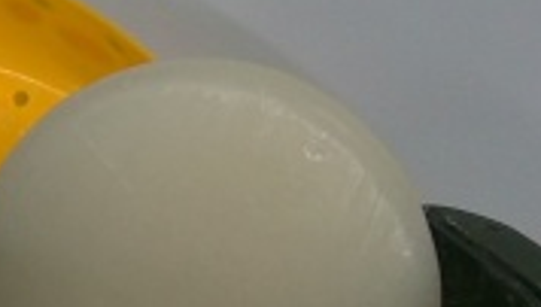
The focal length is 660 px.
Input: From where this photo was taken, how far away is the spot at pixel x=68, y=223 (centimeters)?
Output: about 8.1 centimeters
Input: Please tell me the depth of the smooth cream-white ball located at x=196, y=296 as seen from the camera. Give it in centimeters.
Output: about 8.3 centimeters
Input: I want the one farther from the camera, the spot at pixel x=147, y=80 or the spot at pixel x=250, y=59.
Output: the spot at pixel x=250, y=59
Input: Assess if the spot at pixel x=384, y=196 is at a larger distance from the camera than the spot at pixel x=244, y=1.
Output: no
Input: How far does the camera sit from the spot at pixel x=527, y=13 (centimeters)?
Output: about 20.3 centimeters
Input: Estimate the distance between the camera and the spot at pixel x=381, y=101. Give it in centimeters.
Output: about 19.6 centimeters
